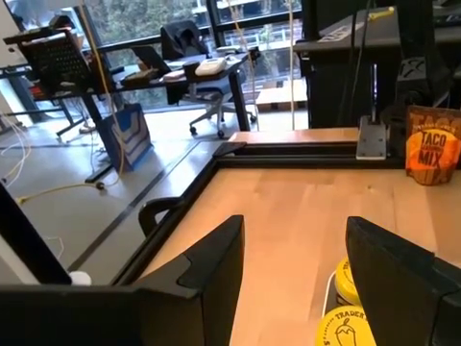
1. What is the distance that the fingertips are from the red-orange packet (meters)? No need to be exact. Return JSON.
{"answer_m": 0.42}
